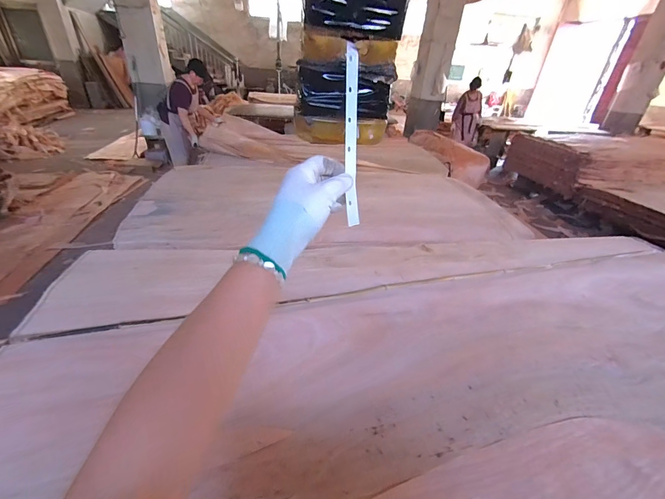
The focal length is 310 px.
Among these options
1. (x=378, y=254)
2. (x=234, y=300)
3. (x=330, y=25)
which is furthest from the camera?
(x=378, y=254)

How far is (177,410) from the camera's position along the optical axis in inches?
8.37

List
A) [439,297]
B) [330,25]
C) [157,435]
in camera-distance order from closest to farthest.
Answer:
[157,435] < [330,25] < [439,297]

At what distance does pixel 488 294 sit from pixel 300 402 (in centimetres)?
75.0

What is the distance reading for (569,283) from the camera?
3.934 feet

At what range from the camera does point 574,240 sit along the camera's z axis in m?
1.472

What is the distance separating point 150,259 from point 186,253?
133mm

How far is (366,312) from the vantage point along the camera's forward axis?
3.166ft

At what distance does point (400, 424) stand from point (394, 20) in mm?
735

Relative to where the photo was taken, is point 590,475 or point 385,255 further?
point 385,255

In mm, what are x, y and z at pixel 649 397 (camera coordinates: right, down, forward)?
(792, 369, 778)

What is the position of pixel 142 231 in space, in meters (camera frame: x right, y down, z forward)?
(-1.153, -0.107, 1.889)

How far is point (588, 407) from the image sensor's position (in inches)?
29.78

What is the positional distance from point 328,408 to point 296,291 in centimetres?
39.9

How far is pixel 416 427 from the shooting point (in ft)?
2.255

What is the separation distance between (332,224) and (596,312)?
5.092 feet

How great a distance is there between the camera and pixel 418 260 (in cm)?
124.0

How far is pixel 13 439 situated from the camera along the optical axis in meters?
0.618

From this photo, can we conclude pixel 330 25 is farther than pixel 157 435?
Yes

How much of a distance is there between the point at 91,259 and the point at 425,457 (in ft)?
4.027

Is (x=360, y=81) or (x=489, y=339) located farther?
(x=489, y=339)

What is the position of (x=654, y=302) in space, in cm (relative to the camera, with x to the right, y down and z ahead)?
(116.1, 19.2, 112.3)

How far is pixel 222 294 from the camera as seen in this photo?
26.5cm
